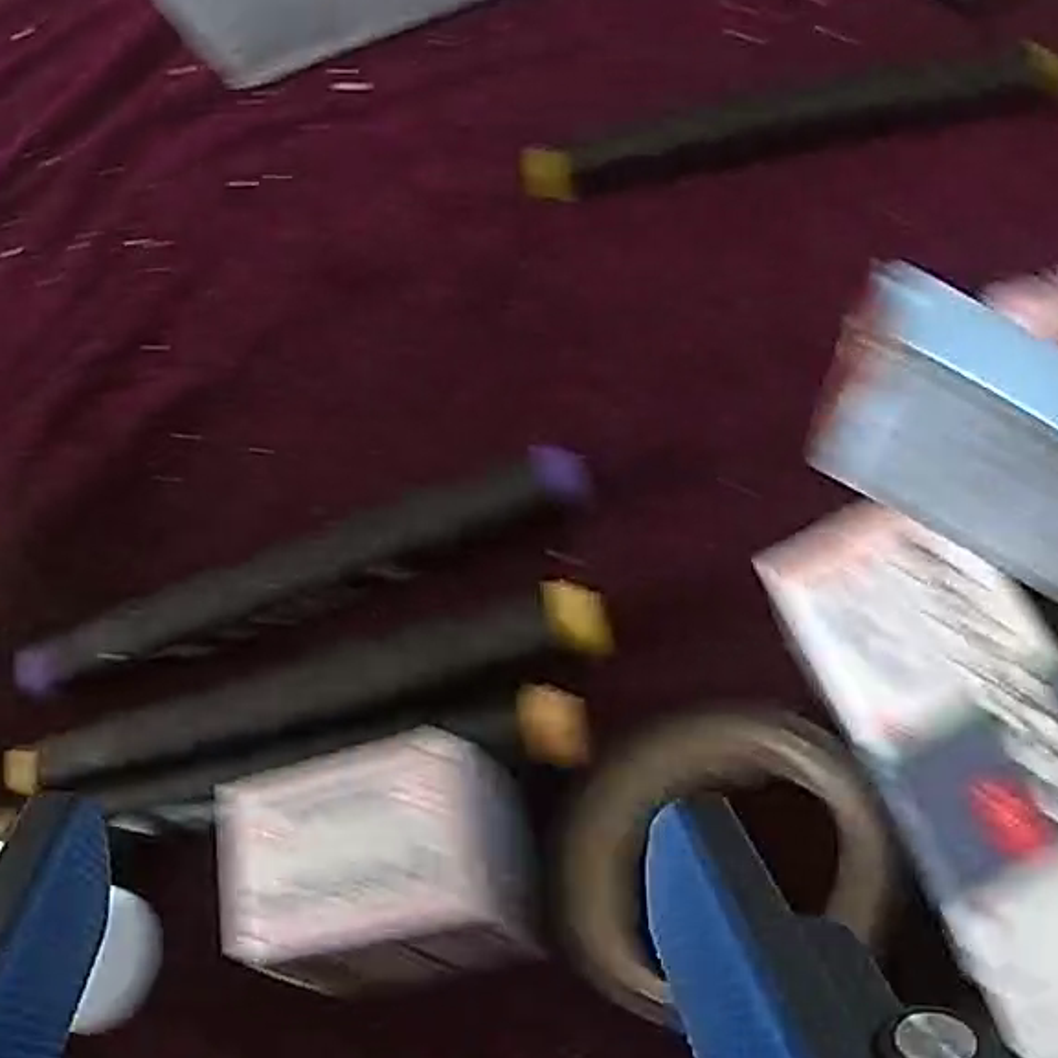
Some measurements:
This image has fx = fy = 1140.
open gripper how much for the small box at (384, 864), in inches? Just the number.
1.6
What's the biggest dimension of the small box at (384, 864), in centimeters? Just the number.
5.6
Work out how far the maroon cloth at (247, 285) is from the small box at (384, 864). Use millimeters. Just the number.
197
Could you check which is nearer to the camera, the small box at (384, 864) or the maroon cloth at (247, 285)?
small box
